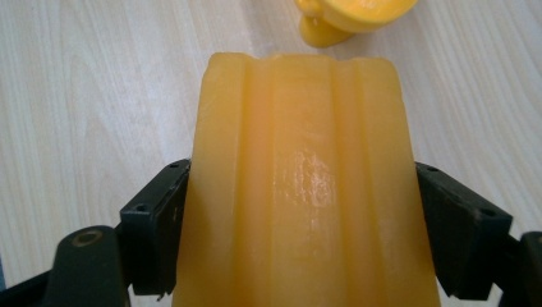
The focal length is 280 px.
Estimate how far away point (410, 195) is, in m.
0.08
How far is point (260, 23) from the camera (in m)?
0.18
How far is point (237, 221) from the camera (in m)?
0.07
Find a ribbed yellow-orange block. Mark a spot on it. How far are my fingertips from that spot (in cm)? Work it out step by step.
Where the fingertips would meet: pixel (292, 169), depth ~ 11.2 cm
Ribbed yellow-orange block: pixel (303, 236), depth ~ 7.2 cm
Forward = object depth - fingertip depth = 7.2 - 11.2 = -4.0 cm
Right of the fingertips ~ 0.0 cm
Down from the fingertips ~ 1.5 cm
Total distance = sqrt(forward**2 + right**2 + down**2) = sqrt((-4.0)**2 + 0.0**2 + 1.5**2) = 4.3 cm
